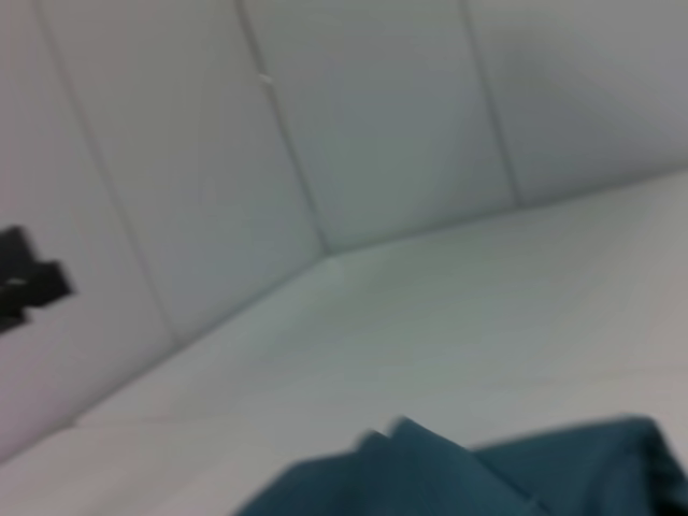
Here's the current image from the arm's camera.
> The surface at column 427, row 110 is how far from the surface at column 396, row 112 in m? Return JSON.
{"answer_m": 0.057}
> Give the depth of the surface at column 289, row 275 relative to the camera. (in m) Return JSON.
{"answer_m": 1.172}
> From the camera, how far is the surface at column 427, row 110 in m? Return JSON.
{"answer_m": 1.053}
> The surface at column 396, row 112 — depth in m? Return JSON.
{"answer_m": 1.082}
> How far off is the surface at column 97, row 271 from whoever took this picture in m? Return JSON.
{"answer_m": 0.881}
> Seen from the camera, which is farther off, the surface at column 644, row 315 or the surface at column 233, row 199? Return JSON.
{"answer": "surface at column 233, row 199"}
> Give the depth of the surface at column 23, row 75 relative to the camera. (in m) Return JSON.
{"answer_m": 0.831}
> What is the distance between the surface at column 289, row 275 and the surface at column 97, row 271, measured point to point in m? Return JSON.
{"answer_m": 0.371}
